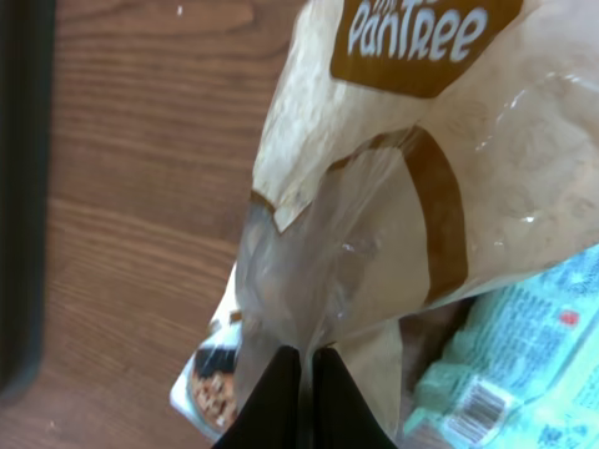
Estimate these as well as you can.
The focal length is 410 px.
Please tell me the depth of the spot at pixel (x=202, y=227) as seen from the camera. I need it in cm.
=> 22.6 centimetres.
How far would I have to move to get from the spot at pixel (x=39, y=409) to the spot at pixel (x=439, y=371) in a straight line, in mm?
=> 282 millimetres.
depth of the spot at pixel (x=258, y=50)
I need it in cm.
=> 20.5 centimetres.
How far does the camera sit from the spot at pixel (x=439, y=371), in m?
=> 0.173 metres.
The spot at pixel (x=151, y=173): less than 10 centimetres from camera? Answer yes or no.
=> No.
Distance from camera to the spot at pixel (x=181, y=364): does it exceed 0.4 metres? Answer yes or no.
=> No.
